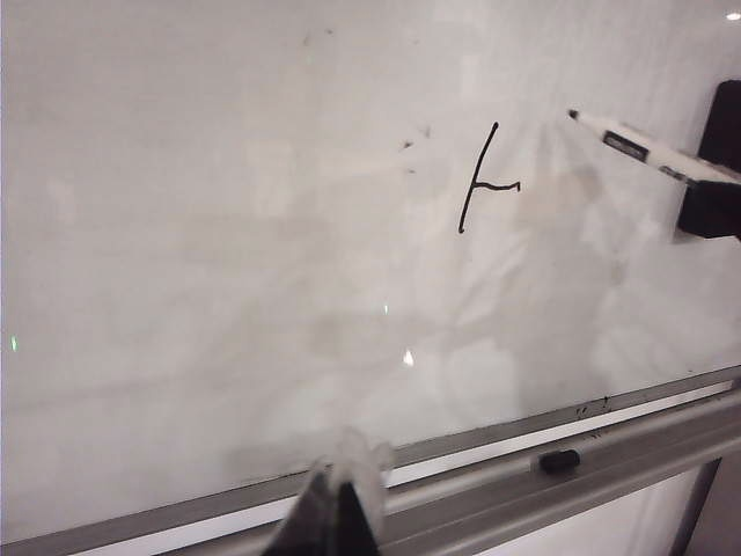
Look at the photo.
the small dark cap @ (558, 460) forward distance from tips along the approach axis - 271 millimetres.
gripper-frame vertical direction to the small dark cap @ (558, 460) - Down.
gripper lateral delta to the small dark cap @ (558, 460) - Right by 165 millimetres.
